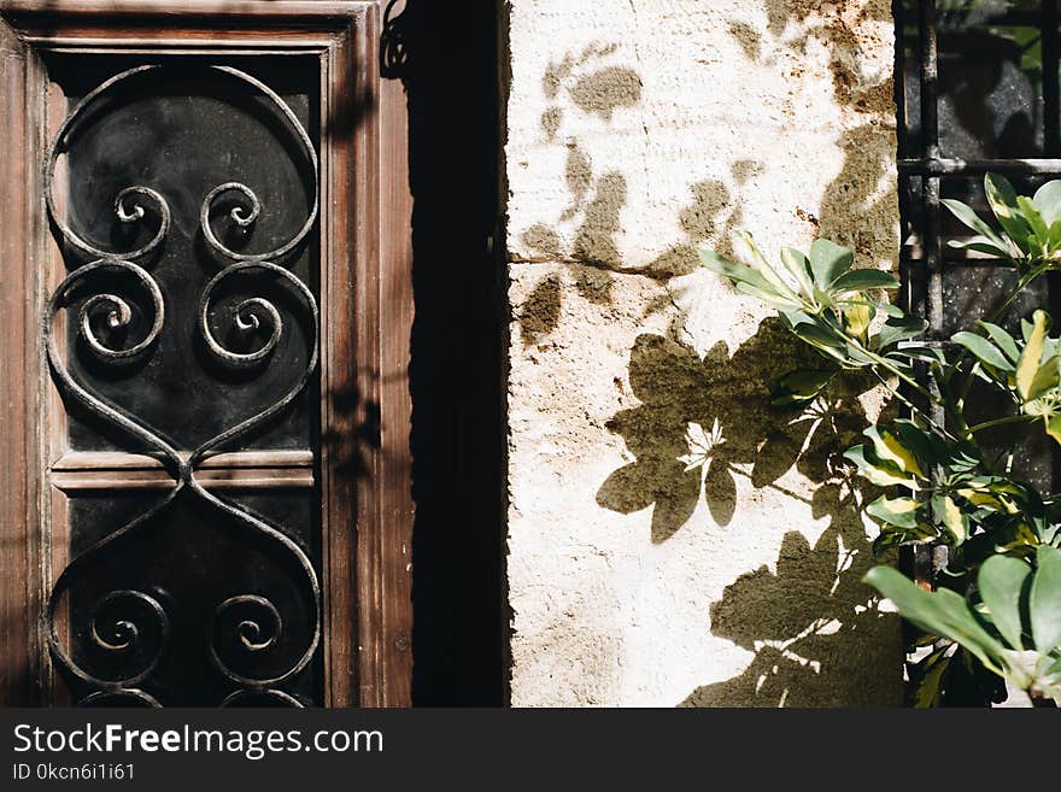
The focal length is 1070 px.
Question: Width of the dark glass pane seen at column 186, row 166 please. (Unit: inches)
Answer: approx. 10.4in

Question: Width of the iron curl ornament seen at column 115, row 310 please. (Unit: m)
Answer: approx. 0.228m

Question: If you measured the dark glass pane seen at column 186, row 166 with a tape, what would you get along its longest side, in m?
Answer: approx. 0.409m

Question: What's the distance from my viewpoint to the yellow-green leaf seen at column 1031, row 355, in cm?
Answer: approx. 89.8cm

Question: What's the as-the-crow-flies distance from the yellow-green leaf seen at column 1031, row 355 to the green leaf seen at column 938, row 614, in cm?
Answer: approx. 25.8cm

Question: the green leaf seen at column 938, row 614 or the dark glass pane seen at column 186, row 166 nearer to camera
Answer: the green leaf

